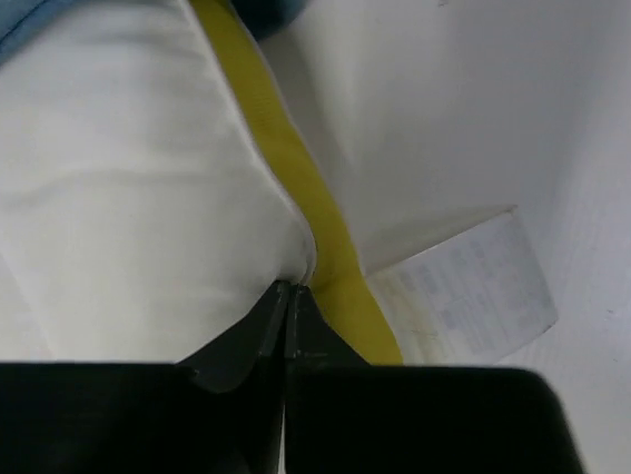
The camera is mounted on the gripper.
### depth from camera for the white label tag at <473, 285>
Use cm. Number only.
18.3

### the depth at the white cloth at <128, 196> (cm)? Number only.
13.3

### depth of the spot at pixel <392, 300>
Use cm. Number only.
19.4

